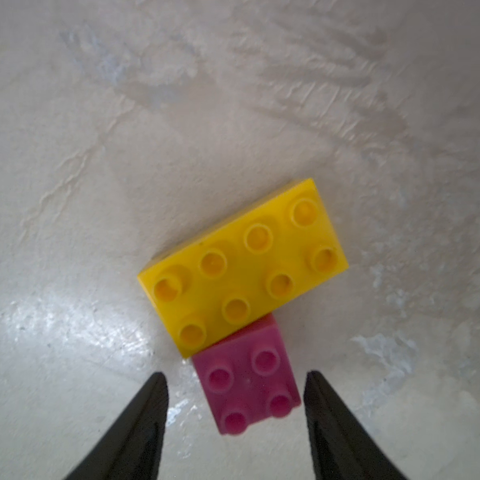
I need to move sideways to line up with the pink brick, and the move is 0.4 centimeters to the right.
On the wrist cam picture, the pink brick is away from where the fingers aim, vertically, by 0.1 centimeters up.
